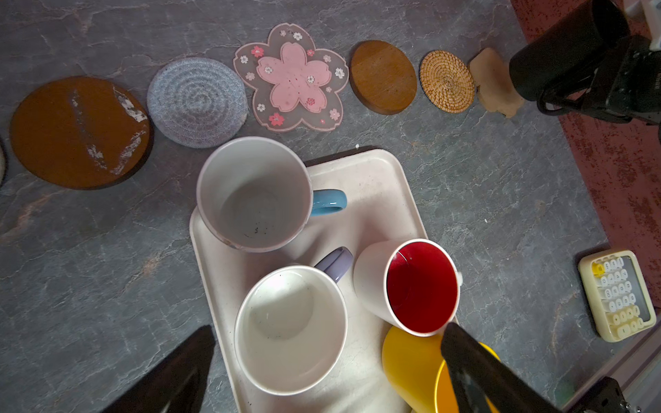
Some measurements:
**Question:** Tell the distance of the fingers tips to the pale spiral coaster at (x=196, y=93). Measure in meters. A rough figure will do. Format: JSON
**Answer:** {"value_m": 0.29}

**Question:** How much lateral travel brings the tool tip in line with the brown disc coaster at (x=81, y=128)? Measure in meters. A rough figure will do. Format: JSON Use signs: + is right.
**Answer:** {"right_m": -0.24}

**Question:** How far away does the brown disc coaster at (x=81, y=128) sit from the point where this was shot? Measure in meters. A rough figure will do. Format: JSON
**Answer:** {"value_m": 0.23}

**Question:** To get the tool pointing straight at the black cup at (x=590, y=29), which way do I go and by how much? Measure in meters. A rough figure will do. Format: JSON Count right and up as positive.
**Answer:** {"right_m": 0.32, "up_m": 0.14}

**Question:** How far ahead of your fingertips is the black cup at (x=590, y=29), counting only the way the gripper faces? Measure in meters. A rough figure will do. Format: JSON
**Answer:** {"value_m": 0.27}

